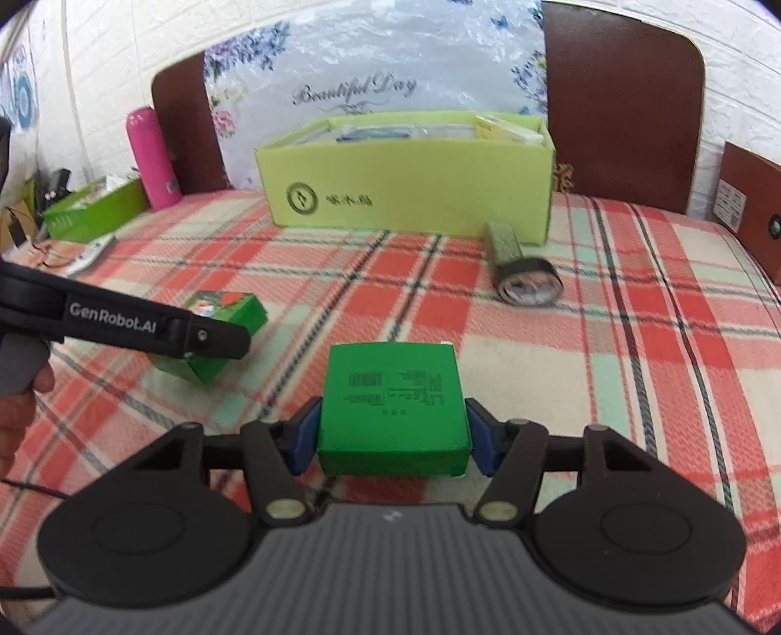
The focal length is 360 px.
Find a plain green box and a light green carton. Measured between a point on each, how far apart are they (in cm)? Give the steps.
Plain green box: at (394, 413), depth ≈ 12.8 cm
Light green carton: at (432, 186), depth ≈ 29.1 cm
Difference across the image ≈ 14.8 cm
Depth difference = 29.1 − 12.8 = 16.3 cm
Distance = √(difference across the image² + depth difference²) = √(14.8² + 16.3²) = 22.0 cm
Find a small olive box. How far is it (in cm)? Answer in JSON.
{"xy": [232, 307], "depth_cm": 19.6}
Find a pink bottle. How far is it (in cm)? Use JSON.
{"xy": [145, 133], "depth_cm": 45.8}
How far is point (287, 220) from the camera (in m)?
0.363
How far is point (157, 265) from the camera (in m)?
0.348
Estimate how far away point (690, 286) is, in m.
0.231
